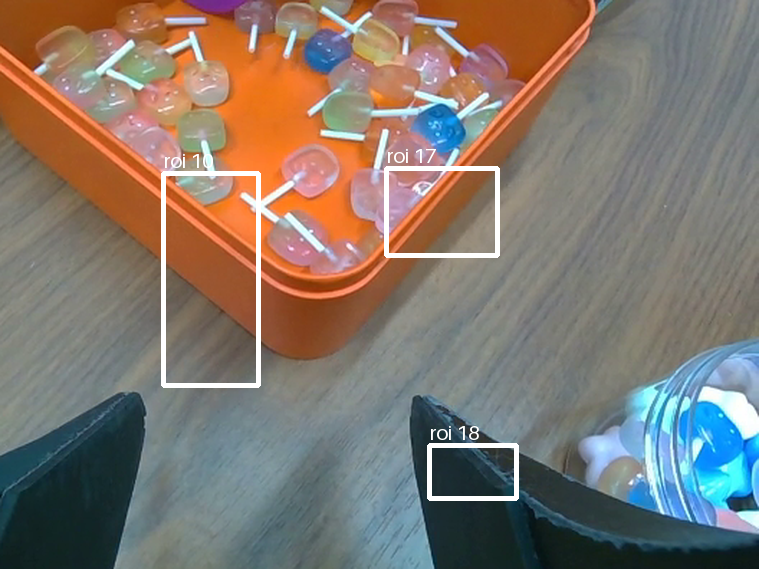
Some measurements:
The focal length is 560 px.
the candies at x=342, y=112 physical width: 0.8 inches
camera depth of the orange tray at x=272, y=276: 6.2 inches
